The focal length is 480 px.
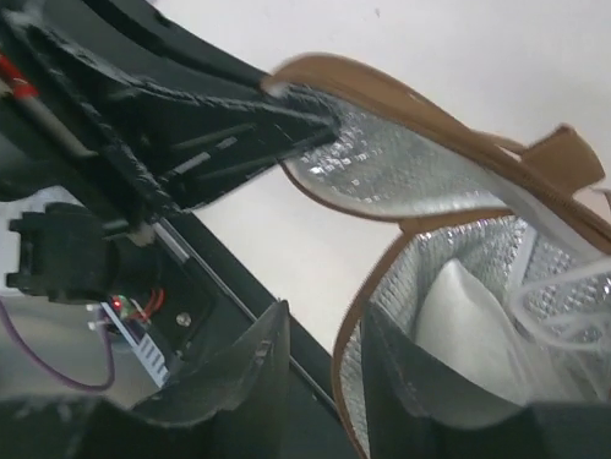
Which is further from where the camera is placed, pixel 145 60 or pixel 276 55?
pixel 276 55

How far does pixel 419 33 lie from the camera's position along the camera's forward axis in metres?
0.427

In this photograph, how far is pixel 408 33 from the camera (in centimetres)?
43.3

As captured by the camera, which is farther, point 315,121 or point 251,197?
point 251,197

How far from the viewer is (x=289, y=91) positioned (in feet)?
0.654

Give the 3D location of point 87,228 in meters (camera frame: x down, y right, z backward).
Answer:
(-0.001, -0.191, -0.428)

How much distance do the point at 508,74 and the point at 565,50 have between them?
4.2 cm

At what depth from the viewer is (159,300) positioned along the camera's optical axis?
1.696ft

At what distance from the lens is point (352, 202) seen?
232mm

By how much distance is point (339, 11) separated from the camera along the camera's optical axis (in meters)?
0.474

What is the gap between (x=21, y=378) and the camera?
2.055 feet

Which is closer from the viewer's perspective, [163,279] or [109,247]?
[109,247]

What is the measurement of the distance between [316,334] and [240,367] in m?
0.343

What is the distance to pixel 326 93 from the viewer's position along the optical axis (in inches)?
7.54

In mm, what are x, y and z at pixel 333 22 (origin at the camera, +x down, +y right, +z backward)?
(-202, 28, -476)

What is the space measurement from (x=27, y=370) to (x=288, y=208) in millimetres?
430

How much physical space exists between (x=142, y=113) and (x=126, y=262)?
0.318m

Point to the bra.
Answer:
(462,316)
